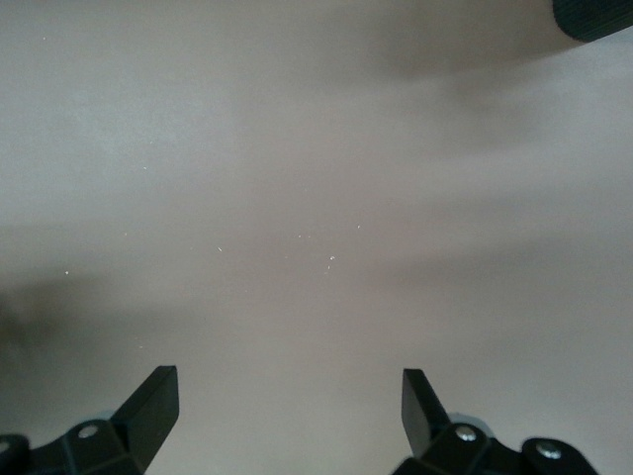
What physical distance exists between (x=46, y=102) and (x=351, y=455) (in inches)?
26.39

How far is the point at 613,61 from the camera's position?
47.5 cm

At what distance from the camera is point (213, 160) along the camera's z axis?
503mm

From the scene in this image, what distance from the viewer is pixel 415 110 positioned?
488mm

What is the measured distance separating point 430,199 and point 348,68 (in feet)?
0.65

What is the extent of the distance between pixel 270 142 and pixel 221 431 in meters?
0.45

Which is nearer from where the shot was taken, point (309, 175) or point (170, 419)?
point (170, 419)

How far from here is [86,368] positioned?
1.885 ft

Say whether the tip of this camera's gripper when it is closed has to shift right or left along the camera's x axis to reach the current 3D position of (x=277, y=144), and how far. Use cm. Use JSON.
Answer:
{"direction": "left", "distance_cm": 4.3}

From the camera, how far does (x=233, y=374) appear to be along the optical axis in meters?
0.58

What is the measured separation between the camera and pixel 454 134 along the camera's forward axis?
49.5cm

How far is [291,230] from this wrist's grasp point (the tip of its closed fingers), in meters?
0.37

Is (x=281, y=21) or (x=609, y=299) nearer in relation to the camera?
(x=281, y=21)

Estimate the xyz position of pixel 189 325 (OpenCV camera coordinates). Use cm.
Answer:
(-18.9, 12.6, 55.7)

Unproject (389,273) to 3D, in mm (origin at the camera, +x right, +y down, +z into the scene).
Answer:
(99, 48, 538)

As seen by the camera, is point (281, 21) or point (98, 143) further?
point (98, 143)

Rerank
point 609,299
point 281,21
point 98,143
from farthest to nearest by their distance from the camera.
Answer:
point 609,299, point 98,143, point 281,21

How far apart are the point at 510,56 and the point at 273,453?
665mm

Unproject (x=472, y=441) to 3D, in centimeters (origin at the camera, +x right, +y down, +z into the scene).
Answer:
(4.1, 5.4, 10.0)

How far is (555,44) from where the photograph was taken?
0.47m

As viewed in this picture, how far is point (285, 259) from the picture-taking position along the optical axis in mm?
534

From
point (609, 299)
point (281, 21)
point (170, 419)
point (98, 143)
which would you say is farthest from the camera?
point (609, 299)

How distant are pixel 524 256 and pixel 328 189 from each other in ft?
0.95

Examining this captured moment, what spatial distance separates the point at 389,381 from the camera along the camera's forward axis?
57.7cm

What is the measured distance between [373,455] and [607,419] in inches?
14.52

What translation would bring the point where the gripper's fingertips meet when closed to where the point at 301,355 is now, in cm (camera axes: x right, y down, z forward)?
(-1.6, 11.3, 40.4)

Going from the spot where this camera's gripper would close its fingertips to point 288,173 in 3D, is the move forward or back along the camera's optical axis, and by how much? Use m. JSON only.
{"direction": "forward", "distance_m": 0.343}
